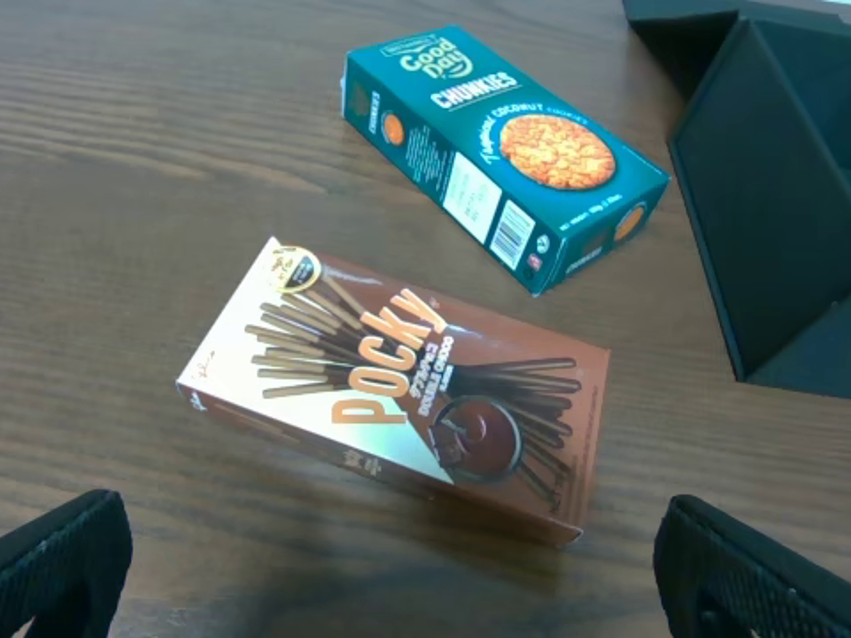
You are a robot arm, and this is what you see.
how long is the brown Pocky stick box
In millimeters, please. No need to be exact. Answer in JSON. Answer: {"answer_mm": 144}
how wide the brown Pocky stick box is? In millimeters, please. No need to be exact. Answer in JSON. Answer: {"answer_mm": 75}
